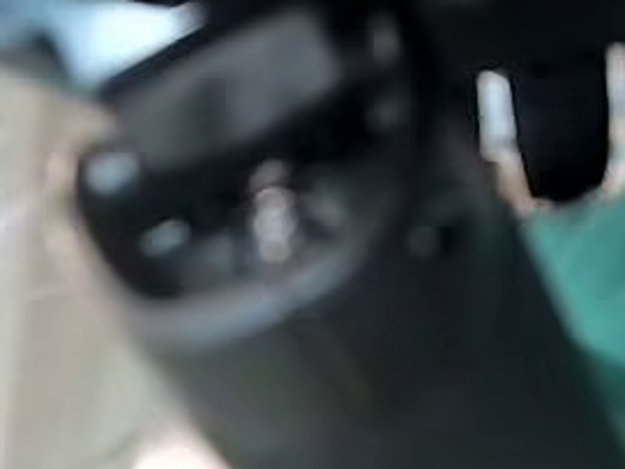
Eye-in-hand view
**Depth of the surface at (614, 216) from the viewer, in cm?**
I'd estimate 10.1cm.

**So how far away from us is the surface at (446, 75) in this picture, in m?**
Around 0.063m.

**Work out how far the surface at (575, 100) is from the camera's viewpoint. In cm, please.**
The depth is 11.9cm.

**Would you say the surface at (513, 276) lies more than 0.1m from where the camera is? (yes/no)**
No

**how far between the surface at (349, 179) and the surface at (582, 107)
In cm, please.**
roughly 7.9cm

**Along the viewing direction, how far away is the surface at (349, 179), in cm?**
5.8cm or so.

